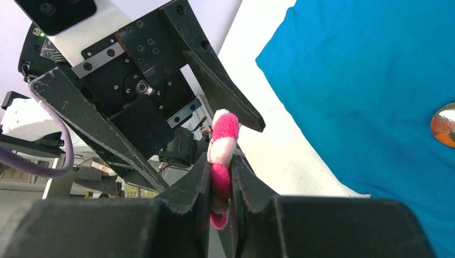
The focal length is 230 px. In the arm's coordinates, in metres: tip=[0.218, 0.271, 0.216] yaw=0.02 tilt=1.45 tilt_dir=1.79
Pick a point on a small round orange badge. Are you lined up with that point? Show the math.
Small round orange badge: pixel (442, 120)
Spot straight below the gripper: (387, 190)
Error right in the image ≈ 0.067 m
Error up in the image ≈ 0.053 m
Image right, in the arm's axes = (cos(yaw), sin(yaw)) = (cos(0.02), sin(0.02)) = (1.000, 0.020)
Image up, in the arm's axes = (-sin(yaw), cos(yaw)) = (-0.020, 1.000)
Move = error right × image right + error up × image up = 0.067 × (1.000, 0.020) + 0.053 × (-0.020, 1.000) = (0.066, 0.054) m
Target = tip + move = (0.218, 0.271) + (0.066, 0.054) = (0.284, 0.325) m
Length of the move = √(0.066² + 0.054²) = 0.085 m
Lined up (within 0.02 m)? 0.085 ≥ 0.02, so no
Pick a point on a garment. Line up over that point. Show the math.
Garment: pixel (356, 59)
Spot straight below the gripper: (387, 190)
Error right in the image ≈ 0.011 m, after correcting for the viewing angle (in raw pixels, the point is left of the landing spot)
Error up in the image ≈ 0.174 m
Image right, in the arm's axes = (cos(yaw), sin(yaw)) = (cos(0.02), sin(0.02)) = (1.000, 0.020)
Image up, in the arm's axes = (-sin(yaw), cos(yaw)) = (-0.020, 1.000)
Move = error right × image right + error up × image up = 0.011 × (1.000, 0.020) + 0.174 × (-0.020, 1.000) = (0.008, 0.174) m
Target = tip + move = (0.218, 0.271) + (0.008, 0.174) = (0.226, 0.445) m
Length of the move = √(0.008² + 0.174²) = 0.174 m
Lined up to begin with (within 0.02 m)? 0.174 ≥ 0.02, so no
